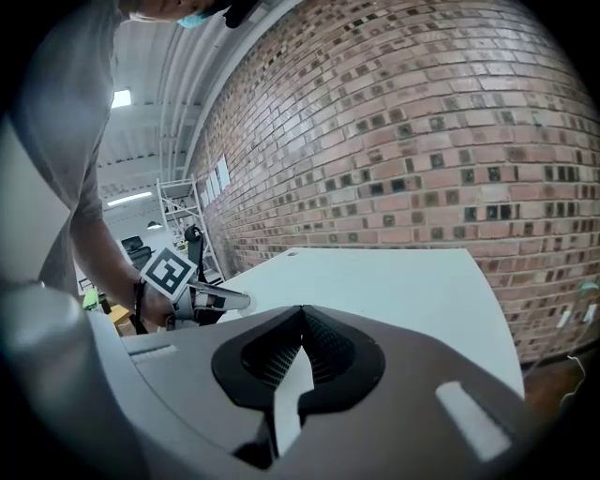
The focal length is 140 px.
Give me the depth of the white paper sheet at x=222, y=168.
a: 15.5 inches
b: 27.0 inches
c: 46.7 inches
c
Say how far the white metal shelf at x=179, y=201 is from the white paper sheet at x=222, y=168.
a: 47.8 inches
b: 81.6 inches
b
